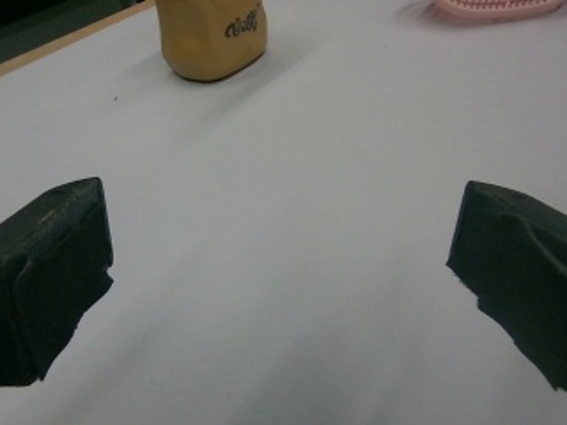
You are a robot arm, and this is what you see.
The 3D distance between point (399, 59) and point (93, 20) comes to 68 inches.
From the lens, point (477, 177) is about 8 inches away.
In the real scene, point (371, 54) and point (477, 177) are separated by 6 inches, point to point.
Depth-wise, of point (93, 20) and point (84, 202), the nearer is point (84, 202).
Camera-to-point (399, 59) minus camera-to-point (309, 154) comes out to 3 inches.
